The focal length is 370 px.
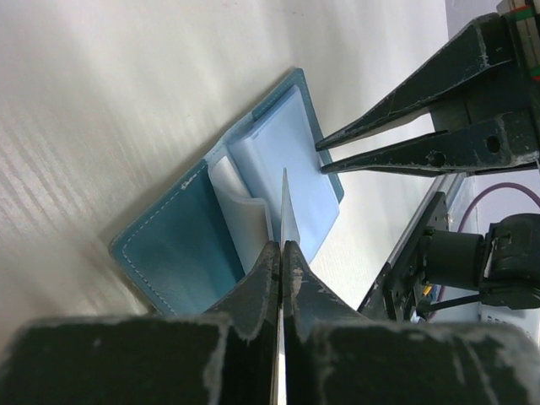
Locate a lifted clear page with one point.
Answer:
(237, 202)

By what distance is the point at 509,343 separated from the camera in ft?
0.10

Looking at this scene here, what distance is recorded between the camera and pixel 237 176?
18.4 centimetres

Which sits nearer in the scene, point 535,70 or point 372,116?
point 535,70

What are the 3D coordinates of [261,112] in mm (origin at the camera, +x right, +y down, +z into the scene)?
(-5, -50, 204)

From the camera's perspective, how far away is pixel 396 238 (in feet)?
1.24

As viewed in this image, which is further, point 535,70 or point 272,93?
point 272,93

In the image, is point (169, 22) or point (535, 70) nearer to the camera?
point (535, 70)

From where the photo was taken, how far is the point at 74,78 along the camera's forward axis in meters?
0.13

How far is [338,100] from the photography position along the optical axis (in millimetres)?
273

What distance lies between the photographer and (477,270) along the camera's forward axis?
0.36 meters

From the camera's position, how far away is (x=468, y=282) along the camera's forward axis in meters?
0.37

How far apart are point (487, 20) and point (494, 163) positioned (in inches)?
2.26

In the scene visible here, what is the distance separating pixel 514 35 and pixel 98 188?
17.2 centimetres

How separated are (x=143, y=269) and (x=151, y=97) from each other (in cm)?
7.3

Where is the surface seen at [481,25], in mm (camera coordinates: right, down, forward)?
(84, -70, 140)

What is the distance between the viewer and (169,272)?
16.3 centimetres

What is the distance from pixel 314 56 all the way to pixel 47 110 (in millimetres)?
174
